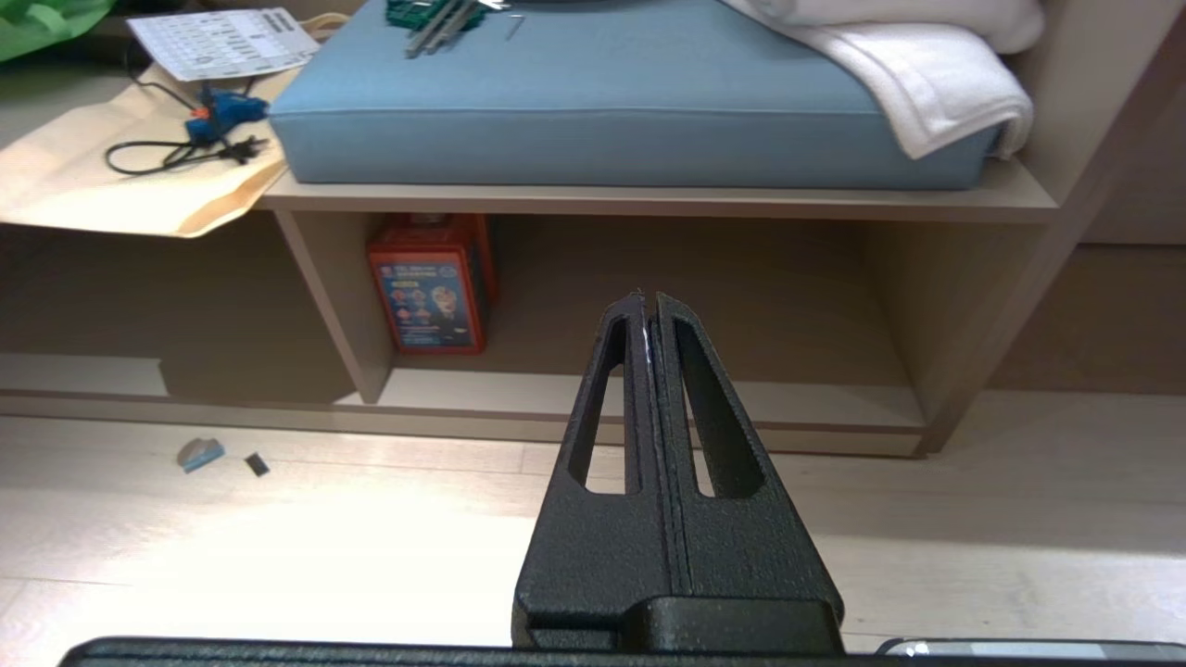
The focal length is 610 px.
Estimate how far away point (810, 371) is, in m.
0.893
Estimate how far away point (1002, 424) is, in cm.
90.5
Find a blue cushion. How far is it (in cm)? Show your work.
Pixel: (636, 91)
Endpoints: (288, 88), (870, 95)
Size in pixels = sqrt((870 - 288)^2 + (95 - 88)^2) = 582 px
True size: about 56.8 cm
Distance from the camera = focal length * true size / size in pixels = 610 * 56.8 / 582 = 59.5 cm
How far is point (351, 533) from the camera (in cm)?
81.1
